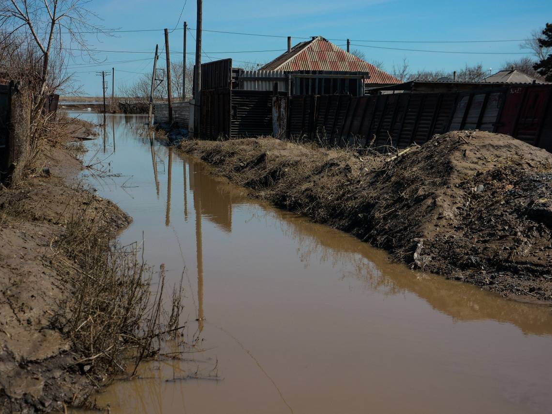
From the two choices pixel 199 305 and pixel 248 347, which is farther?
pixel 199 305

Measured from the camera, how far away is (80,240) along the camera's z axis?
21.6ft

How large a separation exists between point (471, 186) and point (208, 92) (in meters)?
20.7

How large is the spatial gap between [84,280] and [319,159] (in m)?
9.76

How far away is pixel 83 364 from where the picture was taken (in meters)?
4.38

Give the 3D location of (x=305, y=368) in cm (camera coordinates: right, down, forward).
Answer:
(25, 139, 489)

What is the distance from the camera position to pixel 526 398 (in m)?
4.41

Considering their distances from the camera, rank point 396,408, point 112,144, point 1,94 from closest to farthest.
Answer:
point 396,408 → point 1,94 → point 112,144

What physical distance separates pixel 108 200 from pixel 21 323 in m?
6.43

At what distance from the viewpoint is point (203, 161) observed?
71.8 feet

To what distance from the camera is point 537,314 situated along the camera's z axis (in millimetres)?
6118

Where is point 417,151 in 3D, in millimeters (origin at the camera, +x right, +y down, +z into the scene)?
(2775, -1083, 11162)

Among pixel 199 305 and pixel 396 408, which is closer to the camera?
pixel 396 408

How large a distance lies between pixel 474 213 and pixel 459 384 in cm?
438

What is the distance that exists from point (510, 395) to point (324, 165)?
8.96 metres

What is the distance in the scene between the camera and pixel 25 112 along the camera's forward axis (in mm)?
10296

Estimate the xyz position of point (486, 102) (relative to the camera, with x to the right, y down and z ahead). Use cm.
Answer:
(483, -241, 1307)

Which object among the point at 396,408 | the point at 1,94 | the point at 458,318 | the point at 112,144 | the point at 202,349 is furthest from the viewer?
the point at 112,144

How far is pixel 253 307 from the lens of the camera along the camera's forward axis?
635cm

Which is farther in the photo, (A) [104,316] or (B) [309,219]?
(B) [309,219]

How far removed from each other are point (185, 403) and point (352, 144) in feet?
46.4

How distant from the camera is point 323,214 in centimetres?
1097

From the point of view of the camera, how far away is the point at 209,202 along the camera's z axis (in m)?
13.4
